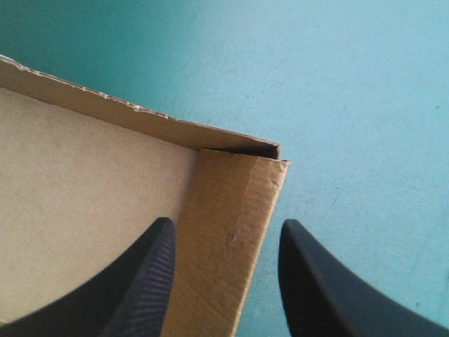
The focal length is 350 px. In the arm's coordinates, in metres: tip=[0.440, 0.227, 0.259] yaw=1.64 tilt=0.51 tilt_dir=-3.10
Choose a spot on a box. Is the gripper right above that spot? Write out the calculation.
Box: pixel (95, 164)
Going straight down, the gripper lands at: (222, 226)
Gap right in the picture ≈ -0.105 m
Gap up in the picture ≈ 0.043 m
Picture right, in the arm's axes = (cos(yaw), sin(yaw)) = (cos(1.64), sin(1.64)) = (-0.069, 0.998)
Picture up, in the arm's axes = (-sin(yaw), cos(yaw)) = (-0.998, -0.069)
Move = gap right · picture right + gap up · picture up = -0.105 · (-0.069, 0.998) + 0.043 · (-0.998, -0.069) = (-0.036, -0.108) m
New position = tip + move = (0.440, 0.227) + (-0.036, -0.108) = (0.404, 0.119) m
Length of the move = √((-0.036)² + (-0.108)²) = 0.114 m
Lined up (within 0.02 m)? 0.114 ≥ 0.02, so no
